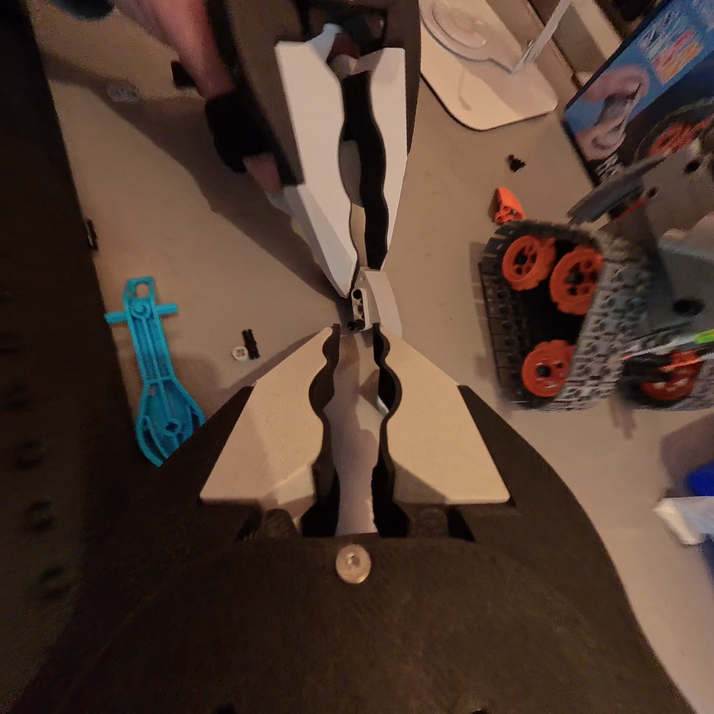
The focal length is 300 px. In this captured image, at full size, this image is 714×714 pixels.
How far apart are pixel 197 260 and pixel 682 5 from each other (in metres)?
0.414

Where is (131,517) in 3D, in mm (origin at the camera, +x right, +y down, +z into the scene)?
(-44, 32, 59)

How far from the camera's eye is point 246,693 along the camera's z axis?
0.037 metres

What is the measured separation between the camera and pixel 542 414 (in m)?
0.207

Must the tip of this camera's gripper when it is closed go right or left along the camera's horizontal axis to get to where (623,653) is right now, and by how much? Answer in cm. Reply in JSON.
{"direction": "right", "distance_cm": 3.8}

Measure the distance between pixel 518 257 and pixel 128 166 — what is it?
0.814 ft

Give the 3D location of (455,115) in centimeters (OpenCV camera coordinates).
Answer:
(8.8, -21.4, 26.6)

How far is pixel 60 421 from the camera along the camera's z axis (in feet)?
0.366

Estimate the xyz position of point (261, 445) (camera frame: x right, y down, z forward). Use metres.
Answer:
(-0.024, 0.022, 0.074)

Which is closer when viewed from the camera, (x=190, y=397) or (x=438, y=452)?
(x=438, y=452)

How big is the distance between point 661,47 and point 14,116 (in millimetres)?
449

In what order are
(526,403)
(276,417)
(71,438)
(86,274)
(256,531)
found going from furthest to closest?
(526,403) → (86,274) → (71,438) → (276,417) → (256,531)

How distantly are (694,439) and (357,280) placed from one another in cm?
31.1

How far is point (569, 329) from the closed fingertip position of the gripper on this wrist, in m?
0.152

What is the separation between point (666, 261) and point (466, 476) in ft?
0.548

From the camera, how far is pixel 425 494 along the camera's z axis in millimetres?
66

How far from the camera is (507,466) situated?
0.230ft

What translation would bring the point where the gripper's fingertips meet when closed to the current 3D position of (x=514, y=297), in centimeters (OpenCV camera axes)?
(11.5, -2.9, 6.7)

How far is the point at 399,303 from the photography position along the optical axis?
197 millimetres

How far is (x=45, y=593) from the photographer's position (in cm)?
9.7

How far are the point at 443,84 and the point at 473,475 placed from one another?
348 mm

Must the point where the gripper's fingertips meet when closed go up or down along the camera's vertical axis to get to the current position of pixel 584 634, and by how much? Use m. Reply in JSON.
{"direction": "down", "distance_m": 0.054}

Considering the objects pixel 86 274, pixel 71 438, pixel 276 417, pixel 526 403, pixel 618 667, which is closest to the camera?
pixel 618 667

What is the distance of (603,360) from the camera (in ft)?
0.536

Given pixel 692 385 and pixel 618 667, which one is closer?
pixel 618 667

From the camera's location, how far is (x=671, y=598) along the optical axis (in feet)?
0.647

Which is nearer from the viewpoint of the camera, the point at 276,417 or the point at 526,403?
the point at 276,417
